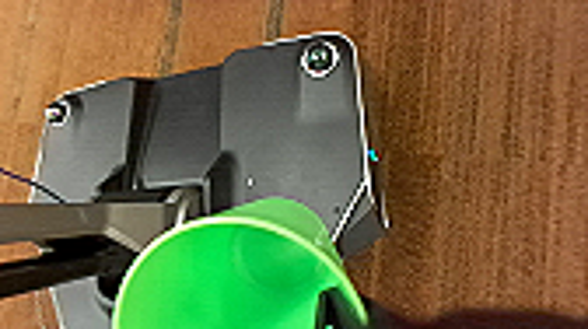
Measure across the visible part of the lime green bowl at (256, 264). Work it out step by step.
Actual span ≈ 8.8 cm
Endpoints: (134, 264), (341, 264)
Span in pixels = 341 − 134 = 207 px
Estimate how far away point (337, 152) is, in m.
0.458
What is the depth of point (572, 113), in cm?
61.6
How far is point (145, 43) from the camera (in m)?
0.942
